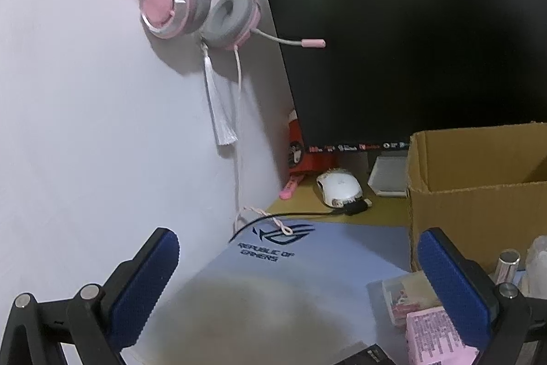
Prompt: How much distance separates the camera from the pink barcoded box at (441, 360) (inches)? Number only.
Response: 4.9

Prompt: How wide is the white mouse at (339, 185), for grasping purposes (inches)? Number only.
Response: 2.4

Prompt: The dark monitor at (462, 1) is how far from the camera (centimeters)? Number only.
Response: 26.1

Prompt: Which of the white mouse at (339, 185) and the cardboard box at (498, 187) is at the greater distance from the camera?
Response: white mouse

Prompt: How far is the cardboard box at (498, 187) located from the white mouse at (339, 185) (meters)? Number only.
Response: 0.278

